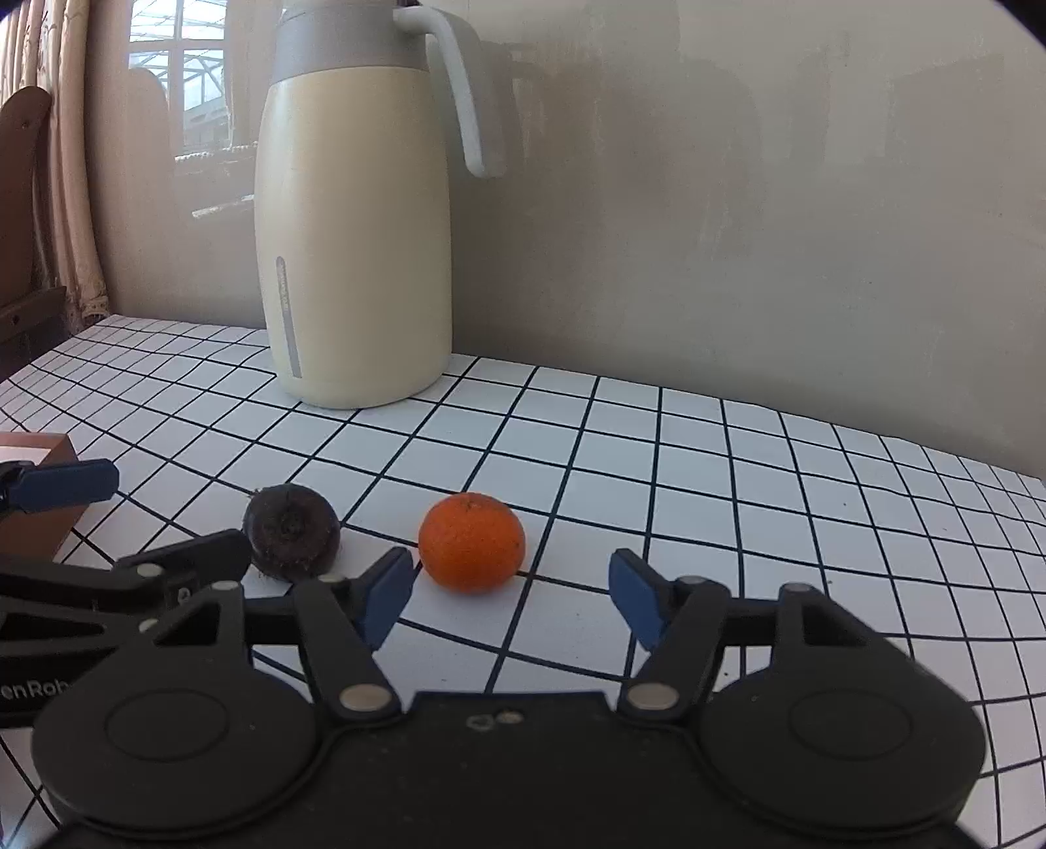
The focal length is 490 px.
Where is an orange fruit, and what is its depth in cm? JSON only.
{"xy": [470, 537], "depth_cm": 17.9}
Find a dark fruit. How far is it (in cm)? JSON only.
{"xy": [292, 529], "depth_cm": 18.3}
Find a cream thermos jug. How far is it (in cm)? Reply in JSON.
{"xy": [350, 181], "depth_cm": 22.9}
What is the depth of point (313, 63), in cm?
19.2
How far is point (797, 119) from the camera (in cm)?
23.5
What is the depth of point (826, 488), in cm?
25.2
